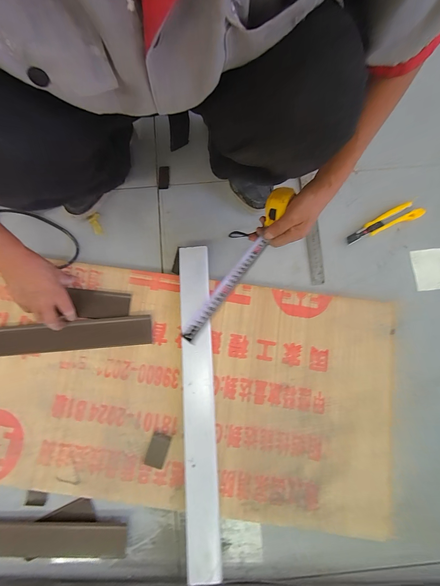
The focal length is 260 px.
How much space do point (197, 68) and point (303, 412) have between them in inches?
21.73

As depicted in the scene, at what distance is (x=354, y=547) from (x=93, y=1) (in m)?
0.806

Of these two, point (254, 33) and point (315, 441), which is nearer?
point (254, 33)

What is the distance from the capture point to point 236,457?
50.3cm

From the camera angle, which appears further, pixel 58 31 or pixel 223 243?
pixel 223 243

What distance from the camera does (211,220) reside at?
1.925 ft

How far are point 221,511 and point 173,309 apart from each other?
387mm

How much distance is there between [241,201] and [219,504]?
0.610 meters

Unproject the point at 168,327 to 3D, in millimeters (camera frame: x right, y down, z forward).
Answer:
(-106, 72, 538)

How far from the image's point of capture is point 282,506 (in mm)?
487

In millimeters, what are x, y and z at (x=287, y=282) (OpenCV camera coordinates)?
(143, -23, 556)

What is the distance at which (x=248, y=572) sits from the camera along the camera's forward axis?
489mm

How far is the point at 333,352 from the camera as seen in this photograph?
53.4 cm

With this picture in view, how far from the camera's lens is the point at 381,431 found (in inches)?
20.01

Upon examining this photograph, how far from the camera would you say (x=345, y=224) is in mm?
592

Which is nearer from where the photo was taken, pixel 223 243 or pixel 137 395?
pixel 137 395

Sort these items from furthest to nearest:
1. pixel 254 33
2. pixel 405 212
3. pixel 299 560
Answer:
pixel 405 212
pixel 299 560
pixel 254 33

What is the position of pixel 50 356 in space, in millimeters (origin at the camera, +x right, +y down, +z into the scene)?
(-343, 128, 529)

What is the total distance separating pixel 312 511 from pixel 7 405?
0.621 meters

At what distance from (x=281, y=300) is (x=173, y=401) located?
0.298 metres

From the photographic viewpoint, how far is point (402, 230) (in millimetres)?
597

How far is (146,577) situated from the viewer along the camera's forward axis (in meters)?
0.488

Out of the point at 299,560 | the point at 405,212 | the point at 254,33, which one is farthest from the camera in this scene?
the point at 405,212
